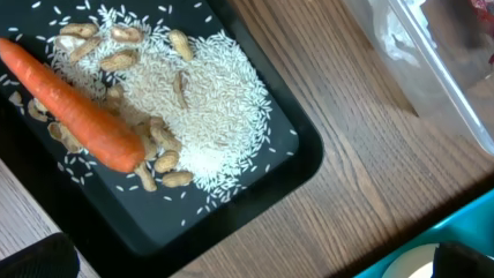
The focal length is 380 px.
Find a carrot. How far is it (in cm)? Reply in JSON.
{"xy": [99, 130], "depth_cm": 25.9}
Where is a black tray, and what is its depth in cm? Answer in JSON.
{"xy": [133, 261], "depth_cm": 30.1}
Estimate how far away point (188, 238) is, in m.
0.301
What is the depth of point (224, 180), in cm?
30.1
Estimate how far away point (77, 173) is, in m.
0.292
